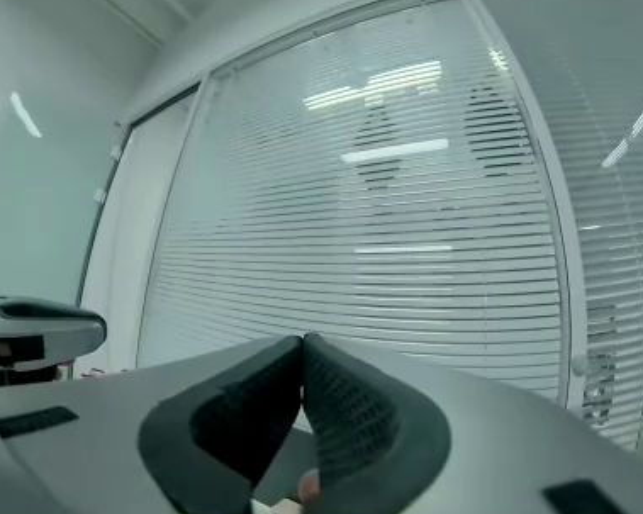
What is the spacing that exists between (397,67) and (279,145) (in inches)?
19.11

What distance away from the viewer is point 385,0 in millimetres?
735

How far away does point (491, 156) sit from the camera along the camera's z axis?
53.7 cm

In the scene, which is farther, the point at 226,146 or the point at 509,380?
the point at 226,146

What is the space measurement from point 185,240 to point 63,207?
123.2 centimetres

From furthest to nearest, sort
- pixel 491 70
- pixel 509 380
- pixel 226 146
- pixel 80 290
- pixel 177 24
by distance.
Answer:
1. pixel 177 24
2. pixel 80 290
3. pixel 226 146
4. pixel 491 70
5. pixel 509 380

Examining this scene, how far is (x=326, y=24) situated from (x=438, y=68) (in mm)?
603

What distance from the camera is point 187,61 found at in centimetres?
127.6

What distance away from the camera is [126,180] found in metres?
1.363

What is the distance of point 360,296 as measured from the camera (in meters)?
0.617

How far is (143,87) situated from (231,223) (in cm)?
184.1

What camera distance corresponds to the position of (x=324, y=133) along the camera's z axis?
74.6 cm

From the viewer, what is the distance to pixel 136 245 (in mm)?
1132

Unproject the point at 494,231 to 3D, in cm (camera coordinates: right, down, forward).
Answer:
(38.3, -4.3, 51.7)

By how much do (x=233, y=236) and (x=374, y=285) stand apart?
0.476 meters

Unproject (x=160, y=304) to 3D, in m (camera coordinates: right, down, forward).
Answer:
(-0.609, 0.204, 0.890)

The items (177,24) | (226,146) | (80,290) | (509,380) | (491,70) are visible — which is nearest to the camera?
(509,380)

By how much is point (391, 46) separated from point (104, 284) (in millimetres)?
1844

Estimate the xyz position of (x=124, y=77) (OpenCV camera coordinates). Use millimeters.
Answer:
(-1656, -1438, 1439)

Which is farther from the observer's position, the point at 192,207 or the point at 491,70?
the point at 192,207

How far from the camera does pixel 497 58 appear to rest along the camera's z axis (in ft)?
1.758

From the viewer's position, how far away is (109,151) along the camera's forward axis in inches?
56.67
